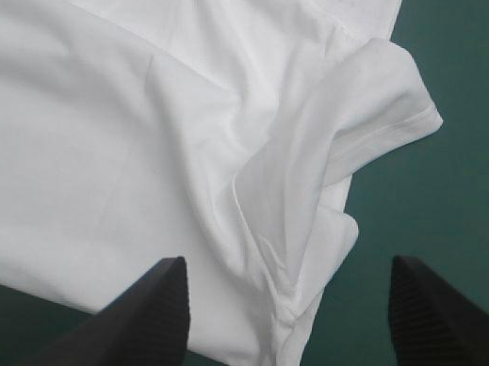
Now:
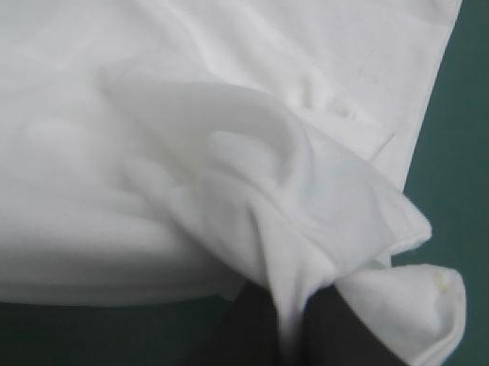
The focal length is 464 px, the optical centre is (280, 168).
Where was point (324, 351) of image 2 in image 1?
on the gripper
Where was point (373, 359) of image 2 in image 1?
on the gripper
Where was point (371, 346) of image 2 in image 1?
on the gripper
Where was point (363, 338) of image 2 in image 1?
on the gripper
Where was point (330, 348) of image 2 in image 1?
on the gripper
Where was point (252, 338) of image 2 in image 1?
on the gripper
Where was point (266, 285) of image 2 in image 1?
on the gripper
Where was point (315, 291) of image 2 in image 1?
on the gripper
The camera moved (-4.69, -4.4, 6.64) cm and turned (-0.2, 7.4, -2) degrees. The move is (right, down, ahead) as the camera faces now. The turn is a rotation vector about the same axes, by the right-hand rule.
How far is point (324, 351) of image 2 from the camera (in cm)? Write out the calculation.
Same point in image 1: it moves with the camera, so can't triangulate
Depth by eye ≈ 7.6 cm
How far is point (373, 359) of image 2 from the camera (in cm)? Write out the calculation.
Same point in image 1: it moves with the camera, so can't triangulate
Depth by eye ≈ 7.4 cm
